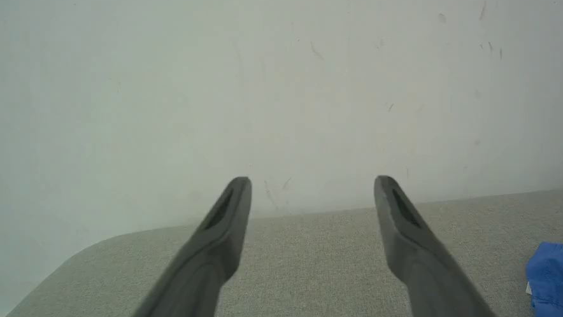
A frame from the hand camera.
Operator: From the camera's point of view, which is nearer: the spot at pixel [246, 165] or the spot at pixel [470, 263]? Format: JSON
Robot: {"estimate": "spot at pixel [470, 263]"}
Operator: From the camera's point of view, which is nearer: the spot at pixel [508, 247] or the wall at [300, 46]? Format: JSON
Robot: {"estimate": "spot at pixel [508, 247]"}
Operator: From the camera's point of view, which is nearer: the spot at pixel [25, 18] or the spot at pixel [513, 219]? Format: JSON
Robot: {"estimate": "spot at pixel [513, 219]"}
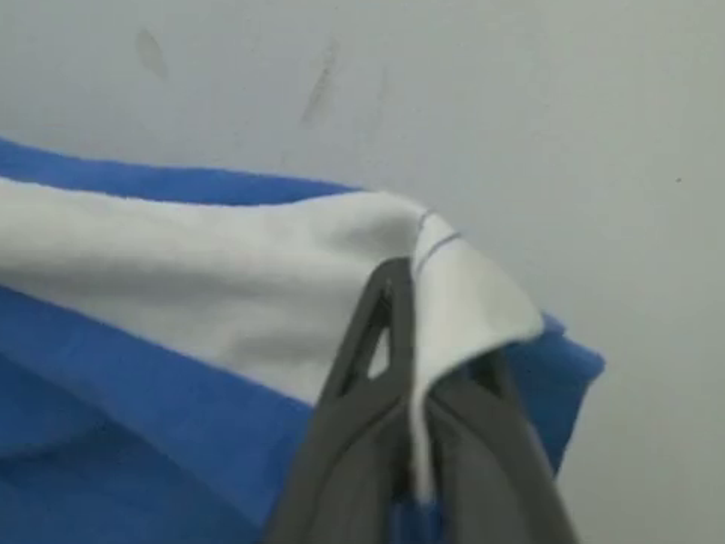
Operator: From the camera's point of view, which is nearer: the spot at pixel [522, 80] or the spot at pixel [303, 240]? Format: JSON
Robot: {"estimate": "spot at pixel [303, 240]"}
